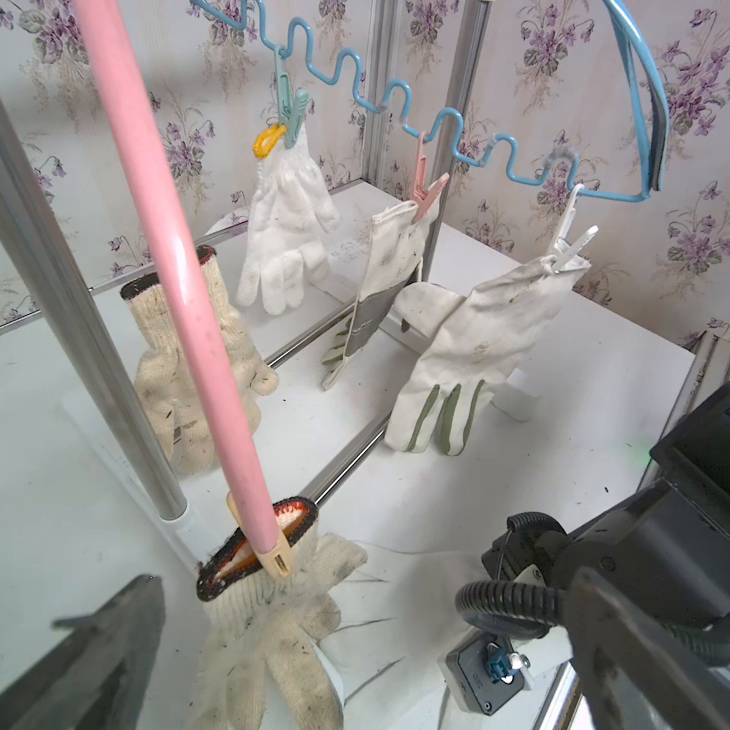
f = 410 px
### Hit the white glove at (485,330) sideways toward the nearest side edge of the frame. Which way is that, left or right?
right

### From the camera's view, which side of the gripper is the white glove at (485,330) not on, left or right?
left

